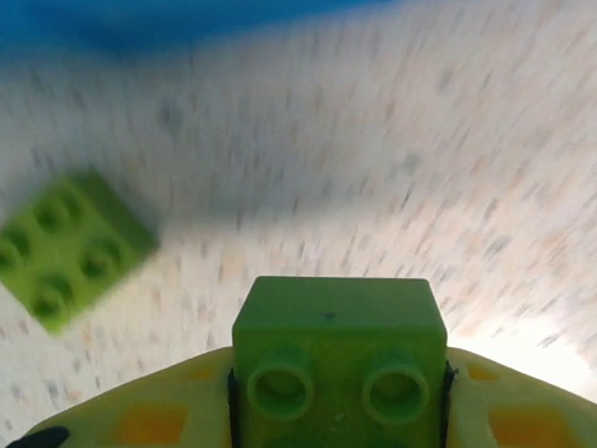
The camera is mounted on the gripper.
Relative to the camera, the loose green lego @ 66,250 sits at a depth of 13 cm.
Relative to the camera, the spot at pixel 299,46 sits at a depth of 14 cm.
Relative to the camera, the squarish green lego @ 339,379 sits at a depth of 8 cm.
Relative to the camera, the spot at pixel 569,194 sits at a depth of 15 cm.
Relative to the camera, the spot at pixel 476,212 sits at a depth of 15 cm.
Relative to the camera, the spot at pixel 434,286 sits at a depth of 15 cm.
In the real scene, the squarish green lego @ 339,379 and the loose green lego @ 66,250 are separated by 9 cm, point to point.
